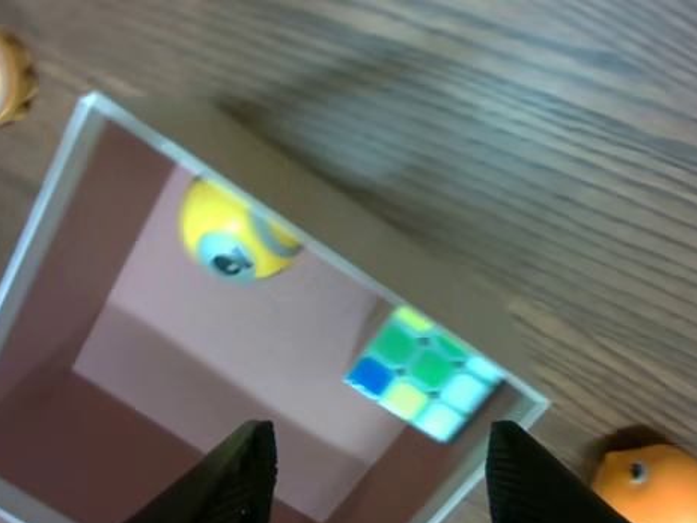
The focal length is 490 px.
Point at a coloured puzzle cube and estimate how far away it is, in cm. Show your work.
Position in the image: (422, 374)
Opposite edges: (372, 341), (475, 409)
Size in pixels = sqrt((475 - 372)**2 + (409 - 341)**2) = 123 px
Actual size ~ 5.5 cm
Distance = focal length * actual size / size in pixels = 490 * 5.5 / 123 = 21.9 cm
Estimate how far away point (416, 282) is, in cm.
20.1
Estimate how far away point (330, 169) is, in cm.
25.0
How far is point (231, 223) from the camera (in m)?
0.20
